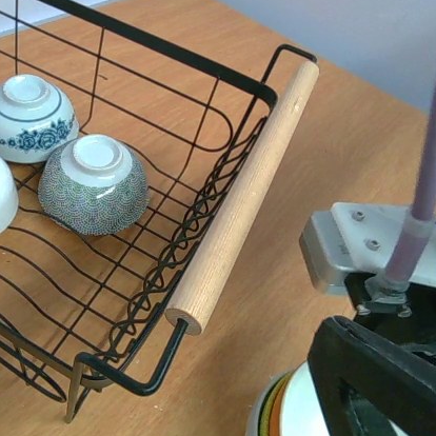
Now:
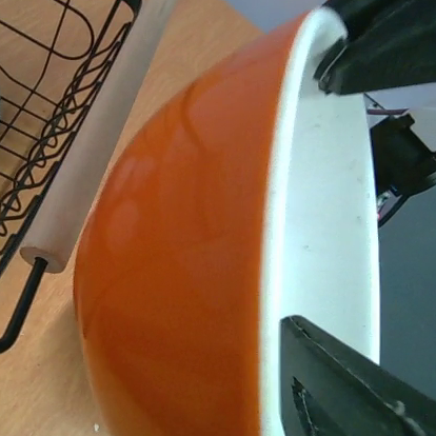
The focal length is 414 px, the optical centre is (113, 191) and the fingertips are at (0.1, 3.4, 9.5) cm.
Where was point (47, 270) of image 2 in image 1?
[188, 331]
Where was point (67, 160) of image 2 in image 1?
[206, 238]
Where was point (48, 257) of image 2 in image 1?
[189, 319]
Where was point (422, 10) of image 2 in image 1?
out of view
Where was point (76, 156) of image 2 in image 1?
[214, 234]
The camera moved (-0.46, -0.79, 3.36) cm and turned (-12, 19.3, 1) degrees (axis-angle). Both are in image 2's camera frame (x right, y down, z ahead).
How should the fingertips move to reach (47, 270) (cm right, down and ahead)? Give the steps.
Same point in image 1: (188, 331)
Lens distortion: small
Corrected for the turn = (188, 331) rotated by (12, -19.3, -1) degrees = (48, 238)
Disparity in y = 238 - 270 = -32 px
Pixels from centre = 238 - 191 = 47 px
Depth = (focal length * move down - pixels from centre * move ahead) / disparity = (414 * (-0.79) - 47 * 3.36) / (-32) = (-327.06 - 157.92) / (-32) = -484.98 / (-32) = 15.2 cm
Right of the camera = (x - centre x) * depth / focal length = (47 - 113) * 15.2 / 414 = -2.4 cm
Down from the camera = (y - centre y) * depth / focal length = (270 - 191) * 15.2 / 414 = 2.9 cm
From the fingertips = (right, down, depth) - fingertips = (-2.4, 2.9, 15.2) - (0.1, 3.4, 9.5) = (-2.5, -0.5, 5.7) cm
Between the fingers? no
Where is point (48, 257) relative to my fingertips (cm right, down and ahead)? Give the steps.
Same point in image 1: (189, 319)
Lens distortion: small
Corrected for the turn = (189, 319) rotated by (12, -19.3, -1) degrees = (49, 227)
Disparity in y = 227 - 257 = -30 px
Pixels from centre = 227 - 191 = 36 px
Depth = (focal length * move down - pixels from centre * move ahead) / disparity = (414 * (-0.79) - 36 * 3.36) / (-30) = (-327.06 - 120.96) / (-30) = -448.02 / (-30) = 14.9 cm
Right of the camera = (x - centre x) * depth / focal length = (48 - 113) * 14.9 / 414 = -2.3 cm
Down from the camera = (y - centre y) * depth / focal length = (257 - 191) * 14.9 / 414 = 2.4 cm
From the fingertips = (right, down, depth) - fingertips = (-2.3, 2.4, 14.9) - (0.1, 3.4, 9.5) = (-2.4, -1.0, 5.4) cm
Between the fingers? no
